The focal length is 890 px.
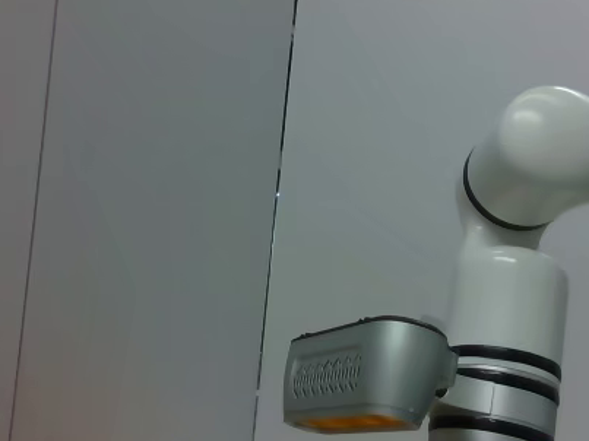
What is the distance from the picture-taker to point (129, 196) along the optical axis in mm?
792

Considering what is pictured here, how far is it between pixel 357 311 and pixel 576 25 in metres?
0.38

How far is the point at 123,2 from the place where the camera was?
2.542ft

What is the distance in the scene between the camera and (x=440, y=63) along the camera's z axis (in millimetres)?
1004

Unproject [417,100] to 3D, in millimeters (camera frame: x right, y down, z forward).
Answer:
(135, -133, 1008)

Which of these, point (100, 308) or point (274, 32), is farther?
point (274, 32)

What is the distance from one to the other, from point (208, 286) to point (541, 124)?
1.595 ft

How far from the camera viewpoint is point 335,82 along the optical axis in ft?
3.42

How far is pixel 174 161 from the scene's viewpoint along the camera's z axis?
85.6 cm

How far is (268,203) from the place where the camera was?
103.1cm

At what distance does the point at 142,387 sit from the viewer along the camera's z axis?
32.37 inches

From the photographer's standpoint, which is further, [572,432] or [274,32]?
[274,32]

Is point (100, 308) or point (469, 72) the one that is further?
point (469, 72)

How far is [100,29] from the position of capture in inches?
29.41

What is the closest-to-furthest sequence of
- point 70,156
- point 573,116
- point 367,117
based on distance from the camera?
point 573,116, point 70,156, point 367,117

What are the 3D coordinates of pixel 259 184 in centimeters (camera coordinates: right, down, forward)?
(-4.0, -4.1, 101.0)

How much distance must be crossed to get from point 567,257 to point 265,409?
0.37 m

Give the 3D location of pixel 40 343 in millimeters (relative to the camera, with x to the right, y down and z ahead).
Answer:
(-202, 98, 693)

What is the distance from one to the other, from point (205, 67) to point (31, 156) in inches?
10.58

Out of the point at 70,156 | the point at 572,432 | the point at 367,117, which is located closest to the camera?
the point at 70,156

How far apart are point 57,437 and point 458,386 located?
0.37 meters

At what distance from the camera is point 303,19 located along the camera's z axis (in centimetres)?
106.6

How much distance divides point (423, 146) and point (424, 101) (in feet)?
0.17
